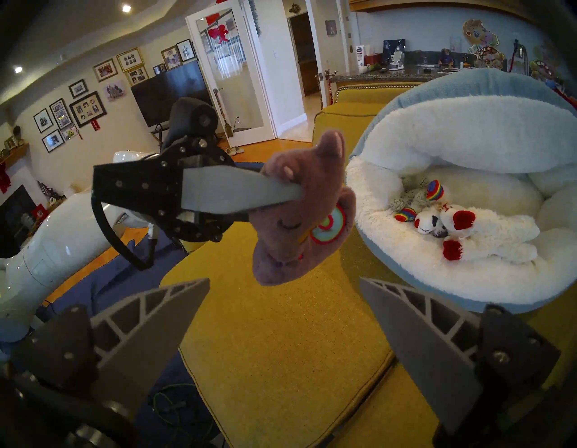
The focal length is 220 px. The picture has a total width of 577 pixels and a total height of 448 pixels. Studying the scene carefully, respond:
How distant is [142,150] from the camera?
166.21 inches

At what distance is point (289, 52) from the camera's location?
3178 mm

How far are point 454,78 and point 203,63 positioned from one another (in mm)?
3622

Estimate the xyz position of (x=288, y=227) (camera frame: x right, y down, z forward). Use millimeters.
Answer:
(1, 3, 100)

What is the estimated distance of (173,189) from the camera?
14.3 cm

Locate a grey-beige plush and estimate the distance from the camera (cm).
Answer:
[405, 197], 40.4 cm

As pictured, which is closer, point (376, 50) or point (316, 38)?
point (316, 38)

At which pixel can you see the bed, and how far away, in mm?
(468, 131), 281 mm

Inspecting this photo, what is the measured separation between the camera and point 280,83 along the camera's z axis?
10.645 feet

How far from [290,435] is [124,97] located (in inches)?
210.30

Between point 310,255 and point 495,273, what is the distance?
31.1cm

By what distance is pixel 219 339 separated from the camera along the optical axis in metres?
0.425

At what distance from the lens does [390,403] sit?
28.4 cm

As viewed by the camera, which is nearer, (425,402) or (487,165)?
(425,402)

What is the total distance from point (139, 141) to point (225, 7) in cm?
304.7

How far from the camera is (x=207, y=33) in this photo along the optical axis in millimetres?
2730

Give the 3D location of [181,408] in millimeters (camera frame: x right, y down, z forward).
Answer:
(-476, 860, 846)

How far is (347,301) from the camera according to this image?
0.422 metres

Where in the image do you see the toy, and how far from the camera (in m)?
[300,225], 0.099 m
